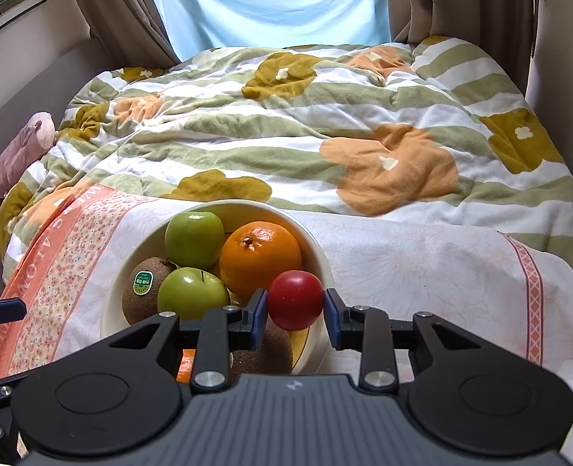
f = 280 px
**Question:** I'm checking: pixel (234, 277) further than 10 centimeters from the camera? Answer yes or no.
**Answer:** Yes.

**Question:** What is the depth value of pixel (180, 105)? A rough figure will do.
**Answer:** 88 centimeters.

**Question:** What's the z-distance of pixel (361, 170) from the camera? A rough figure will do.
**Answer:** 53 centimeters.

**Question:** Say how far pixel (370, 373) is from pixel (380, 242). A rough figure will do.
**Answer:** 20 centimeters.

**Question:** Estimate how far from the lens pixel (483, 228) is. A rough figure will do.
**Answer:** 25 centimeters.

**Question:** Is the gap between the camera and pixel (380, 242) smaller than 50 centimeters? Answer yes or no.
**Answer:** Yes.

